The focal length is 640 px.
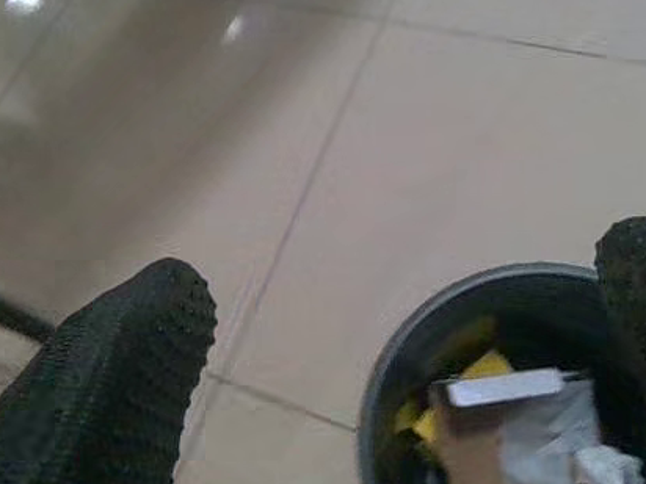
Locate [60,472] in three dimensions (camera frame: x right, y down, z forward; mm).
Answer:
(-24, 21, 61)

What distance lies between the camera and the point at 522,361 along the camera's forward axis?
1.865 feet

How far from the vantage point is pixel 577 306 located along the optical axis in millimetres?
480

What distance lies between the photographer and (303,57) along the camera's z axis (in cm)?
90.1

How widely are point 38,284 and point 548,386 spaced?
64.8 centimetres

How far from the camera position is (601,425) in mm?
549

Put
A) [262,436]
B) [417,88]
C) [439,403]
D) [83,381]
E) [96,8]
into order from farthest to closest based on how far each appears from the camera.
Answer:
[96,8] → [417,88] → [262,436] → [439,403] → [83,381]

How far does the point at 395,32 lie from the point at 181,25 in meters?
0.328

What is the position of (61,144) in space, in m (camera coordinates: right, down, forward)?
(-0.369, -0.137, 0.930)

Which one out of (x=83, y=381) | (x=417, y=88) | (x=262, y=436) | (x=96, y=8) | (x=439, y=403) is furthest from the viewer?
(x=96, y=8)

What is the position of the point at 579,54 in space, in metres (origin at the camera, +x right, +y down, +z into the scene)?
(0.335, -0.245, 0.812)

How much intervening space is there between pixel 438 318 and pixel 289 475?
0.304m

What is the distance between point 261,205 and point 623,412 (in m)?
0.486

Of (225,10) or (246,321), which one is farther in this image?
(225,10)

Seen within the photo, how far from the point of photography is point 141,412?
0.252 ft

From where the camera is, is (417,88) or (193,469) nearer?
(193,469)

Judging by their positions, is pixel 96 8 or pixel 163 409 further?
pixel 96 8

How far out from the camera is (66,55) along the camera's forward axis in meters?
1.000

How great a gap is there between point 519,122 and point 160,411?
0.781 m

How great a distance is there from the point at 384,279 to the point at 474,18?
39.5 cm

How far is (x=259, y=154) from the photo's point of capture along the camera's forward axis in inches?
33.73

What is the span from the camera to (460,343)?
1.810 ft

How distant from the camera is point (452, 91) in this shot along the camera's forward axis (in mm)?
831
